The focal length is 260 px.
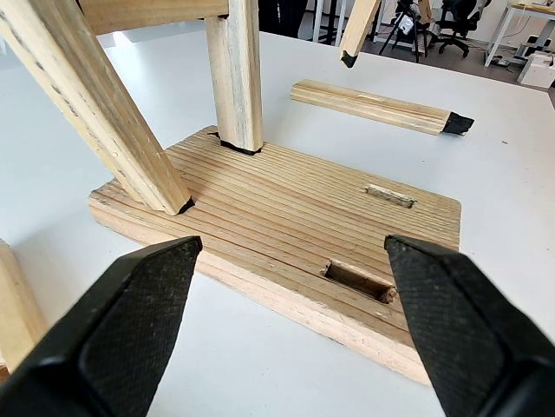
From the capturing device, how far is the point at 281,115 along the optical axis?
1.150ft

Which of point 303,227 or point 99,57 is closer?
point 99,57

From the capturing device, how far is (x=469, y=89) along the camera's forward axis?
19.17 inches

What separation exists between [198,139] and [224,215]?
0.346ft

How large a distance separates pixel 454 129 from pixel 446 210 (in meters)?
0.197

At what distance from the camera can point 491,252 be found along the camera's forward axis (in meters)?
0.205

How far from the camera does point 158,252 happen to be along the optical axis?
7.3 centimetres

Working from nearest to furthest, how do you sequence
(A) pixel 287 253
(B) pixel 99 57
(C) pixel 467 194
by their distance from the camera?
(B) pixel 99 57 → (A) pixel 287 253 → (C) pixel 467 194

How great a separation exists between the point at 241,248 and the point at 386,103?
30.6 cm

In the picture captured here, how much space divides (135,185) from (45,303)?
3.44 inches

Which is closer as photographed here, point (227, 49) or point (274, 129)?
point (227, 49)

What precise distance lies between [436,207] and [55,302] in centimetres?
26.2

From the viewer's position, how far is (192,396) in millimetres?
126

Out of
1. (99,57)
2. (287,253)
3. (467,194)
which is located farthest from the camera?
(467,194)

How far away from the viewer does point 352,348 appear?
146 mm

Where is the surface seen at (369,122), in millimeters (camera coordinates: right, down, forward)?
(113, -137, 353)

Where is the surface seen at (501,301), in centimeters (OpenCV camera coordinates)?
(4.5, 1.6, 5.4)

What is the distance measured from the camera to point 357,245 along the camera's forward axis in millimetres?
168

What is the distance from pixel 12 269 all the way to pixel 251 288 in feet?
0.466

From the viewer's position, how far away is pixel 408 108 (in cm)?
34.4

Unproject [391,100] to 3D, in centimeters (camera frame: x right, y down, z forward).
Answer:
(14.2, -16.7, 35.3)

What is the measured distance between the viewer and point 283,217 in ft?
0.594
